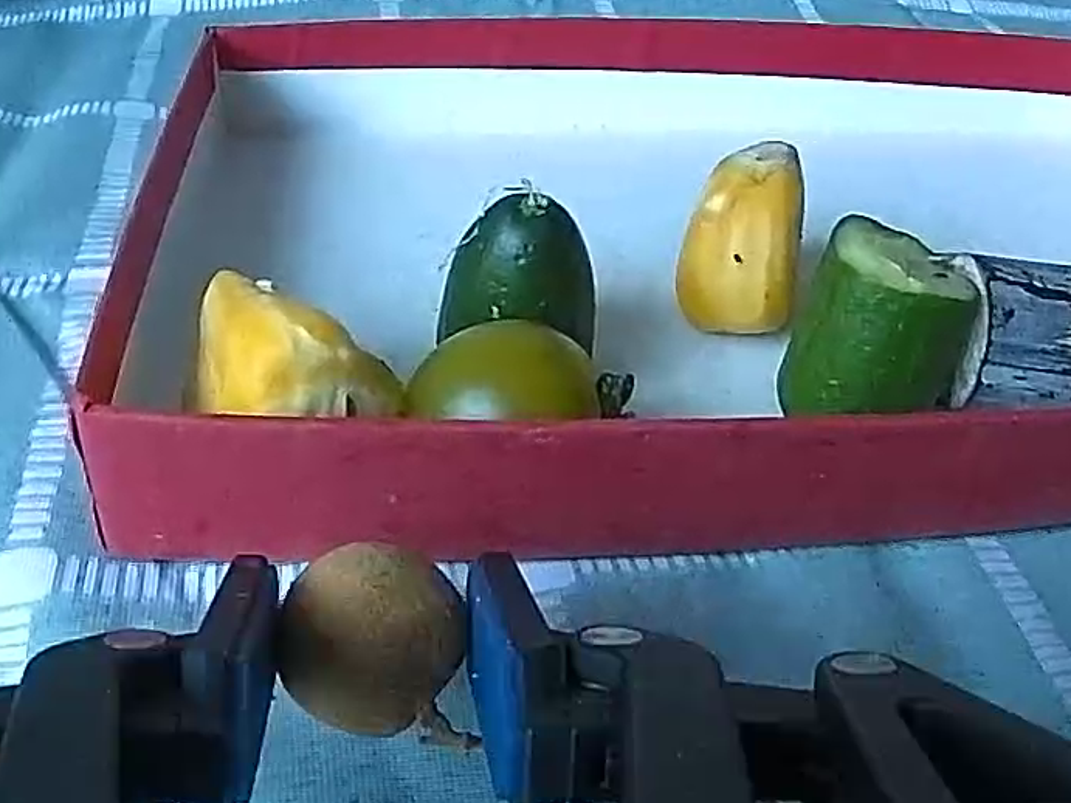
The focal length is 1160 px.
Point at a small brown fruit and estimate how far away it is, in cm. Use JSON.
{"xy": [372, 641], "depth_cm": 13.5}
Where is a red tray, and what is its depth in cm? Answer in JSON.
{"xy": [772, 478], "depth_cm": 18.4}
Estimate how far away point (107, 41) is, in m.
0.428
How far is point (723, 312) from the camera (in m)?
0.239
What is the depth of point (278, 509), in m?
0.190
